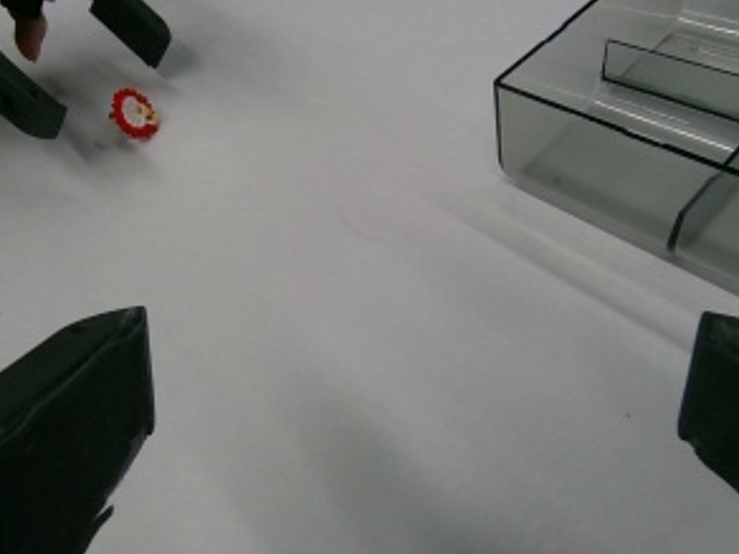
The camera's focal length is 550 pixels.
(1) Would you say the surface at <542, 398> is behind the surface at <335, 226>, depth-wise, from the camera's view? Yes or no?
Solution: No.
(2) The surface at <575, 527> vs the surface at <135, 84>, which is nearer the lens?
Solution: The surface at <575, 527>.
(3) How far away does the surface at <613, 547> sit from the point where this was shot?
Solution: Around 12.8 centimetres.
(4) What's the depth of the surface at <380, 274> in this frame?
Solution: Around 18.7 centimetres.
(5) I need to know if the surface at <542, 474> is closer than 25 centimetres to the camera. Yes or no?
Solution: Yes.
